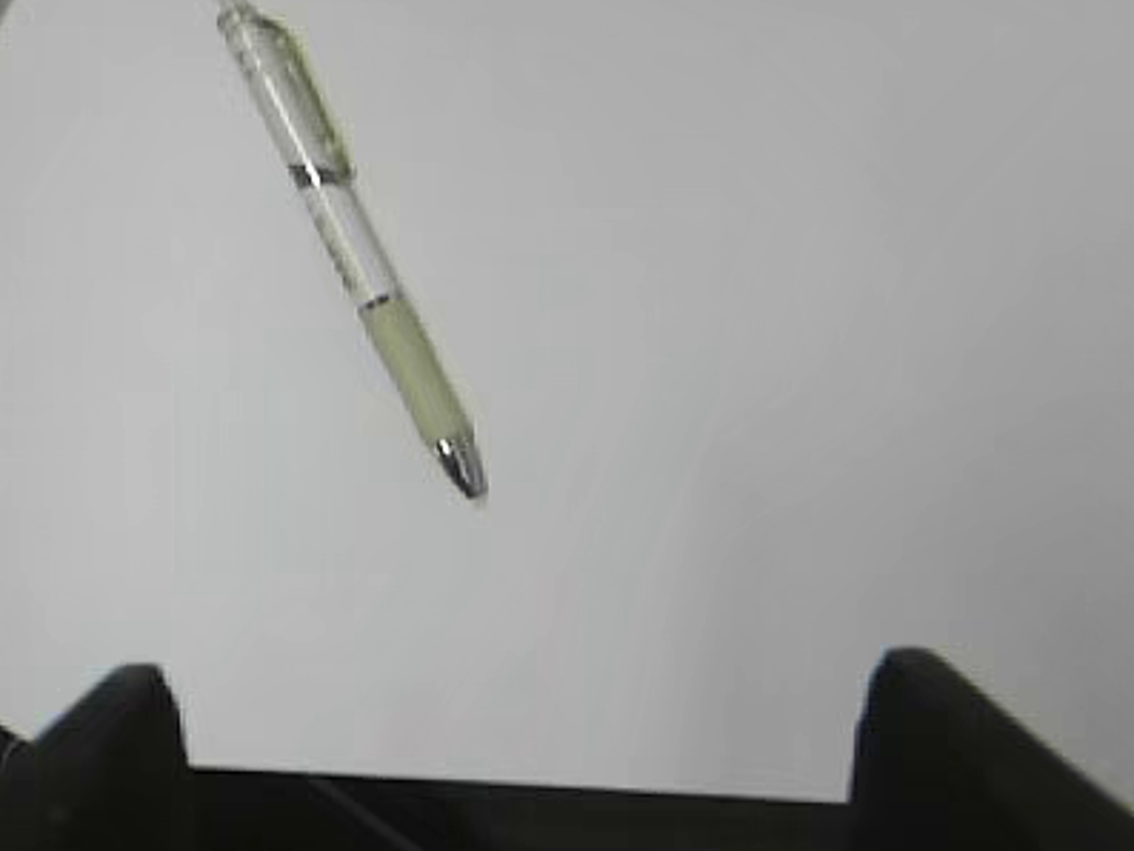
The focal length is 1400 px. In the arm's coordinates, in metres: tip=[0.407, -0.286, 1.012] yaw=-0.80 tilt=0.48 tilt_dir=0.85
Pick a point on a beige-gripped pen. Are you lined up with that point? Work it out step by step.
Beige-gripped pen: pixel (349, 235)
Spot straight below the gripper: (551, 625)
Error right in the image ≈ -0.049 m
Error up in the image ≈ 0.095 m
Image right, in the arm's axes = (cos(yaw), sin(yaw)) = (cos(-0.80), sin(-0.80)) = (0.697, -0.717)
Image up, in the arm's axes = (-sin(yaw), cos(yaw)) = (0.717, 0.697)
Move = error right × image right + error up × image up = -0.049 × (0.697, -0.717) + 0.095 × (0.717, 0.697) = (0.034, 0.101) m
New position = tip + move = (0.407, -0.286) + (0.034, 0.101) = (0.441, -0.185) m
Length of the move = √(0.034² + 0.101²) = 0.107 m
Lined up (within 0.02 m)? 0.107 ≥ 0.02, so no
